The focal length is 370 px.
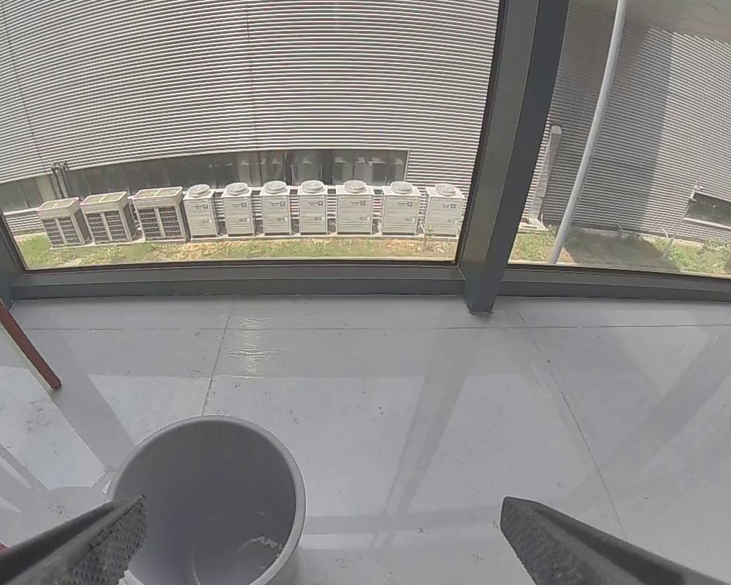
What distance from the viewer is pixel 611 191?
99.5 centimetres

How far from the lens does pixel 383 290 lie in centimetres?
102.7

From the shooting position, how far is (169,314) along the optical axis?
0.922m

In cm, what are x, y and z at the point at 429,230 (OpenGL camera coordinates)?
(17.8, 17.2, -103.1)

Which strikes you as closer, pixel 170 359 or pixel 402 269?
pixel 170 359

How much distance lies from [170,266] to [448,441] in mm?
894

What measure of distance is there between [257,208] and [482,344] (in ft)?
2.207

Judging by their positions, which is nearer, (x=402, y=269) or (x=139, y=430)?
(x=139, y=430)

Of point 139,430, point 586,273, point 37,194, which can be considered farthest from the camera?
point 586,273

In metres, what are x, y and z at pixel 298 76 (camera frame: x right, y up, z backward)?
(-0.141, 0.488, -0.773)

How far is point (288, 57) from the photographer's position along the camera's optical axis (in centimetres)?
74.5

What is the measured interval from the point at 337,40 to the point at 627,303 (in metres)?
1.130

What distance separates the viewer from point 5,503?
451 mm

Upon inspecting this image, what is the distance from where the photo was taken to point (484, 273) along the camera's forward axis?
0.909 meters

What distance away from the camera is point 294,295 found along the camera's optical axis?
39.92 inches

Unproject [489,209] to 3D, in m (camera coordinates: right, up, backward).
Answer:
(0.293, 0.196, -0.862)

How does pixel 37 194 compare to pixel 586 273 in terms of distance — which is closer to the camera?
pixel 37 194

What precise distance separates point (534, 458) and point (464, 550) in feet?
0.780

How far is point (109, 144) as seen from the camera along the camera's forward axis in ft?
2.600

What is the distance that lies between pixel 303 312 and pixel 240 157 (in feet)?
1.388

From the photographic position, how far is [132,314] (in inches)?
35.87

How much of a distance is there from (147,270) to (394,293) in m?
0.731

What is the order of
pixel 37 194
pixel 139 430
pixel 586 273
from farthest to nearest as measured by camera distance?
pixel 586 273, pixel 37 194, pixel 139 430
